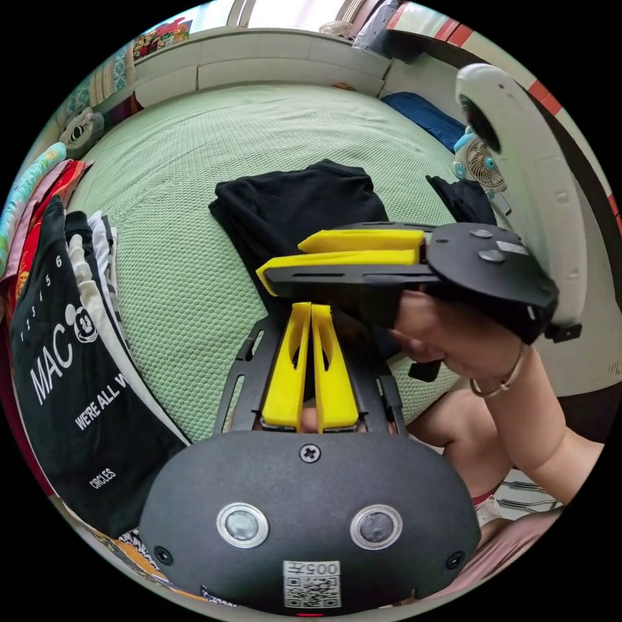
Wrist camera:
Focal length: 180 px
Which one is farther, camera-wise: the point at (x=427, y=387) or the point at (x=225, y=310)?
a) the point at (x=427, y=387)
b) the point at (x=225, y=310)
a
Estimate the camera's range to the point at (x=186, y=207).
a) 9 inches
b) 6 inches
a
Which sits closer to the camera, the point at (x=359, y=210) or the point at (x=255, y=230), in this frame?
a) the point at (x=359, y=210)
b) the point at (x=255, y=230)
b
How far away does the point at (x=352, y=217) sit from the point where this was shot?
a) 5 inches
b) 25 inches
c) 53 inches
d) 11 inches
d
